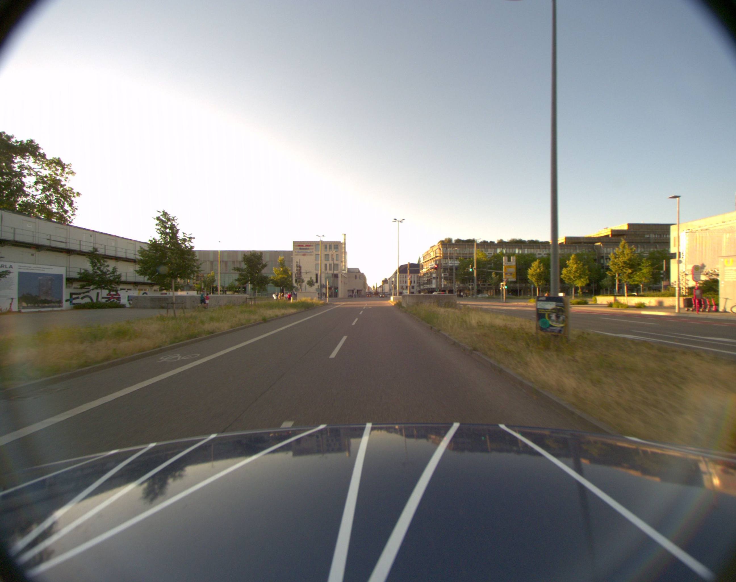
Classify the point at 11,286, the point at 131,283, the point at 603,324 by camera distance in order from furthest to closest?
the point at 131,283 → the point at 11,286 → the point at 603,324

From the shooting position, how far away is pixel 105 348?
6682 millimetres

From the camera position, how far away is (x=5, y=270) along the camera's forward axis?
67.0ft

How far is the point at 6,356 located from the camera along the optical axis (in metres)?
5.08

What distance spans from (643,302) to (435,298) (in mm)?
22679

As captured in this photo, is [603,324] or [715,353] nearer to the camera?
[715,353]

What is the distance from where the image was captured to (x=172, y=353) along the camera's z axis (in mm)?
7560

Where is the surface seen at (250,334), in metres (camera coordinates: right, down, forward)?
(-5.00, 1.69, 10.88)

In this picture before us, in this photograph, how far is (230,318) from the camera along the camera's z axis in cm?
1294

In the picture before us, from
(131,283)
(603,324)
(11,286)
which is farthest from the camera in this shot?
(131,283)

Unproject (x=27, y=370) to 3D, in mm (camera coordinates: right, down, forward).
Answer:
(-6814, 1516, 5150)

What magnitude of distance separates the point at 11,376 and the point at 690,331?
20.6 meters

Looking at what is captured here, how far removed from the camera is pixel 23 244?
22.6 m

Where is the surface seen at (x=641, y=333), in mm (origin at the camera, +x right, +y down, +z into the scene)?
(10160, 1481, 9649)

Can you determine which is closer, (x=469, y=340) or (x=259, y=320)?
(x=469, y=340)

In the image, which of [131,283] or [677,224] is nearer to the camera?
[131,283]

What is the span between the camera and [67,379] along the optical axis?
5.11m

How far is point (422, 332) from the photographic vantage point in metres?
10.1

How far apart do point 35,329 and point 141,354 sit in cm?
1131

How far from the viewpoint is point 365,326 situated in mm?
12397

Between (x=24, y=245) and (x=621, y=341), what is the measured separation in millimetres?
41401

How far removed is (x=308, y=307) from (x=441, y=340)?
56.5 ft

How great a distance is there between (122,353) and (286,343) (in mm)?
4122
